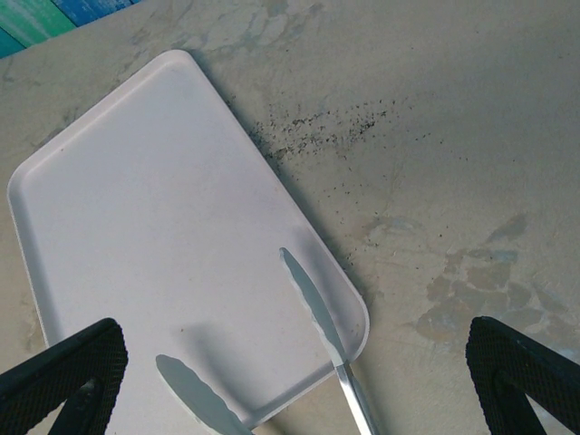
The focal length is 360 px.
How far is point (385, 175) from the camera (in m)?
0.301
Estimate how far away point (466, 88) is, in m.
0.303
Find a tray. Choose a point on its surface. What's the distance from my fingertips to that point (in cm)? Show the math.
Where the fingertips would meet: at (295, 336), depth ≈ 9.6 cm
Tray: at (154, 217), depth ≈ 35.4 cm
Ahead = object depth - fingertip depth = 35.4 - 9.6 = 25.8 cm
Right of the fingertips ≈ -13.7 cm
Down from the fingertips ≈ -3.1 cm
Total distance = √(ahead² + right² + down²) = √(25.8² + (-13.7)² + (-3.1)²) = 29.4 cm
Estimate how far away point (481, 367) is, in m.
0.088
